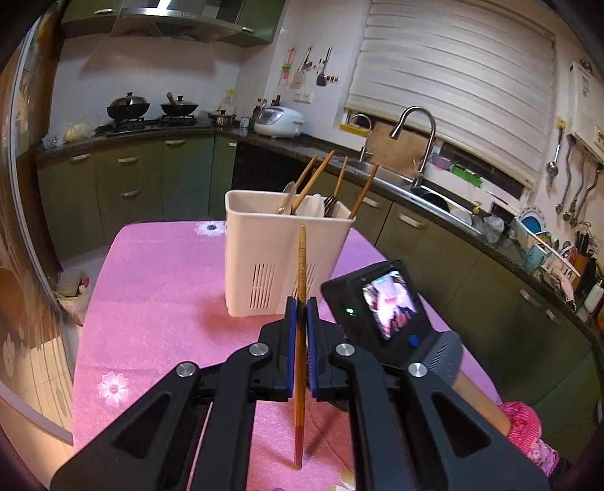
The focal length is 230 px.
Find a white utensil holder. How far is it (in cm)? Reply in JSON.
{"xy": [261, 251], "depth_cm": 24.3}
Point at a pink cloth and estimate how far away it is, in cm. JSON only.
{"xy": [158, 312], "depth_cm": 26.5}
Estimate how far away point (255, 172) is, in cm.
129.3
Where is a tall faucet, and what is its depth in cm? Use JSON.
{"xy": [397, 130], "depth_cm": 96.4}
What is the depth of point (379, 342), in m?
0.135
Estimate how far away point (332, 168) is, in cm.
96.9
